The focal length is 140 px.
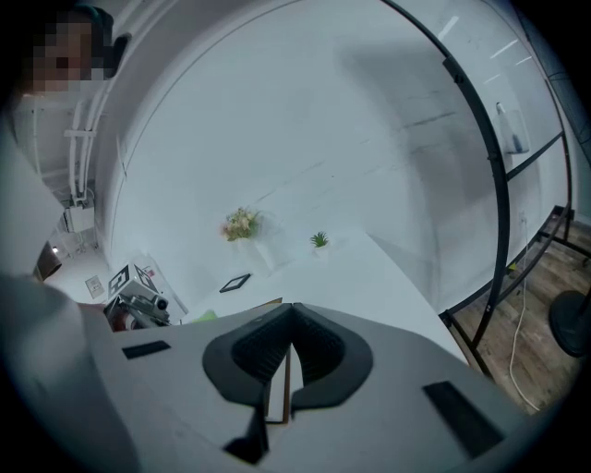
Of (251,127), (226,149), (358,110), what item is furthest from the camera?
(226,149)

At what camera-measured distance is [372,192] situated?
18.96 inches

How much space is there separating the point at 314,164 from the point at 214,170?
0.48m

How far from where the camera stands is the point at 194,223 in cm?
70.7

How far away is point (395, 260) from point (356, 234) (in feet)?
0.72

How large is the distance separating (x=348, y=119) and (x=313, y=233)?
0.47 m

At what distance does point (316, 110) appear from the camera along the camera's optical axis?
1.419ft

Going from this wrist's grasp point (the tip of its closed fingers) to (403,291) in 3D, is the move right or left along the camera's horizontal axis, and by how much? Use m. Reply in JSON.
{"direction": "right", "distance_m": 0.198}

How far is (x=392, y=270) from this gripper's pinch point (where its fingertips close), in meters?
0.27

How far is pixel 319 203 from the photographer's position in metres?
0.54

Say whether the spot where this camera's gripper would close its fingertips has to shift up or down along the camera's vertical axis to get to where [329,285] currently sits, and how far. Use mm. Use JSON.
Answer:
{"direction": "down", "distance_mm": 77}

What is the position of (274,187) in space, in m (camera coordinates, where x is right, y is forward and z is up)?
(-0.086, 0.555, 0.195)

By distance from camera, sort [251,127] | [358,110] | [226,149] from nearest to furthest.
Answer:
1. [358,110]
2. [251,127]
3. [226,149]

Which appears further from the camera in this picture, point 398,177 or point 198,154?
point 198,154

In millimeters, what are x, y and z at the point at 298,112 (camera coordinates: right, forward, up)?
(12, 447, 482)

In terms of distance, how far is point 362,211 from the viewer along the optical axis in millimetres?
509

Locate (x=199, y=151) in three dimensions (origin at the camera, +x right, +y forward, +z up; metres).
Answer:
(-0.496, 0.577, 0.427)

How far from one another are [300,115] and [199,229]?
76.3 cm

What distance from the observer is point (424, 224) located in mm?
462

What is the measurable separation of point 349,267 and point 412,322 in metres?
0.23

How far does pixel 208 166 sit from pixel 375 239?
84.7cm

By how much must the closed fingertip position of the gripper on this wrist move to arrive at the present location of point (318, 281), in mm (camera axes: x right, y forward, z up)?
(70, 273, -80)

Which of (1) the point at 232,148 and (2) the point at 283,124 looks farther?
(1) the point at 232,148

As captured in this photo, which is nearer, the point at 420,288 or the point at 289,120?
the point at 289,120

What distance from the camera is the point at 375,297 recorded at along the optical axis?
0.23 m

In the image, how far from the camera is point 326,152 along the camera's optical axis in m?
0.48

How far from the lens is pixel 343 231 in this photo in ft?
1.80
